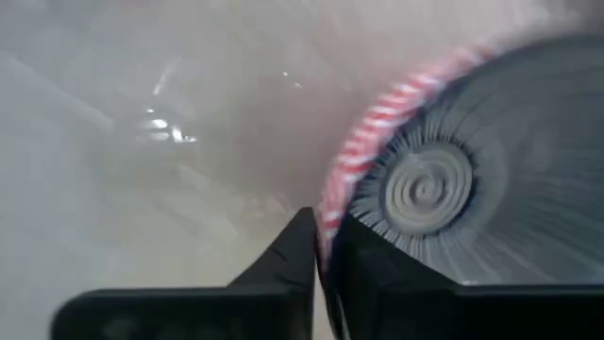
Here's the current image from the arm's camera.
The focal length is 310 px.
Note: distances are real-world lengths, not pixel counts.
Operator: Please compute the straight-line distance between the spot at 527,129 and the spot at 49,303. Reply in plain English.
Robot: I get 205 mm.
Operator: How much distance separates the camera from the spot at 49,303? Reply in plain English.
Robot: The spot at 49,303 sits about 127 mm away.
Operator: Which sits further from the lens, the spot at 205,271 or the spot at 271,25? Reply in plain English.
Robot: My answer is the spot at 205,271.
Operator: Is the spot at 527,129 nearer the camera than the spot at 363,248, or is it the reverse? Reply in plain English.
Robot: The spot at 363,248, I think.
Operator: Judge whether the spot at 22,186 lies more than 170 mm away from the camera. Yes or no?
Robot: No.
